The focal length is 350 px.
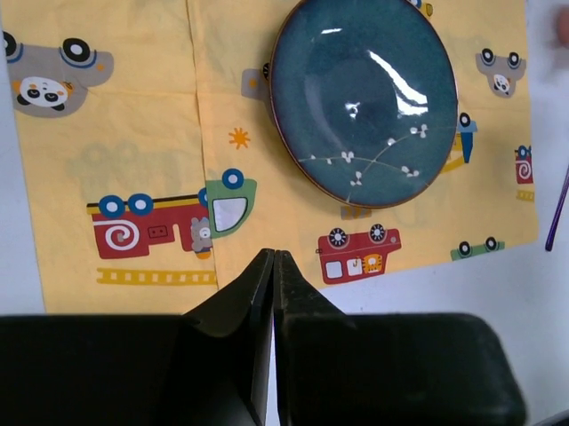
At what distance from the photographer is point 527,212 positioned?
46.1cm

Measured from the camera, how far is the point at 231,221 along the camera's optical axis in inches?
12.12

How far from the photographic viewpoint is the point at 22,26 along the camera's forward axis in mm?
247

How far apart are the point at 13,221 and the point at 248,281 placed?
236mm

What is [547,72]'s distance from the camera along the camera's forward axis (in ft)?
1.54

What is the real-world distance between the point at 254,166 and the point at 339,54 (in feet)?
0.46

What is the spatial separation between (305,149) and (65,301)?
0.751ft

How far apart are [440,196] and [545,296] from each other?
0.24m

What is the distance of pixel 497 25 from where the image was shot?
430mm

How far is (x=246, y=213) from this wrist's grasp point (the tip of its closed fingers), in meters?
0.17

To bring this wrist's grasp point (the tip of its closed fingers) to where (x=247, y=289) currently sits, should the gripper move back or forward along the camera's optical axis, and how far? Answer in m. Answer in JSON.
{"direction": "back", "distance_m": 0.053}

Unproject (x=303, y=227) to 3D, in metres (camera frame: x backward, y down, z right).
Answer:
(-0.335, 0.009, 0.016)

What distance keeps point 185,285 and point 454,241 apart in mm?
310

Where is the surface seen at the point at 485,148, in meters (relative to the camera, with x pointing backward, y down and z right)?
(-0.427, -0.086, 0.246)

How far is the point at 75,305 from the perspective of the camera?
0.26m

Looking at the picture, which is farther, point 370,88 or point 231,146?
point 370,88

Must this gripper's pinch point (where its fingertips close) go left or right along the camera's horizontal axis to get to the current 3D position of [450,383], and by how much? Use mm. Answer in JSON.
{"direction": "right", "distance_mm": 20}

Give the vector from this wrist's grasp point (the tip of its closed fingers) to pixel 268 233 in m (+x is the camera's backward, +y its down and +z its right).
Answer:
(-0.172, -0.002, -0.011)

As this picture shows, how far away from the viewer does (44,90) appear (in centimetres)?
25.2

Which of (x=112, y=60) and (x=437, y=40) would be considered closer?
(x=112, y=60)

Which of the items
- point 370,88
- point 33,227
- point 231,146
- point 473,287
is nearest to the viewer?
point 33,227

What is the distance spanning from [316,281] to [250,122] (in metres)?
0.16

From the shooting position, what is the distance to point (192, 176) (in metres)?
0.29

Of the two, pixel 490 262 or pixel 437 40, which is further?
pixel 490 262

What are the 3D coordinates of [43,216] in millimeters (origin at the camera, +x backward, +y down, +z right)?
(-255, -1, -180)

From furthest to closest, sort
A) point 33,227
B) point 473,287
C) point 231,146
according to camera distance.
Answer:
point 473,287
point 231,146
point 33,227

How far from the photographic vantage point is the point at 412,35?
1.155 ft
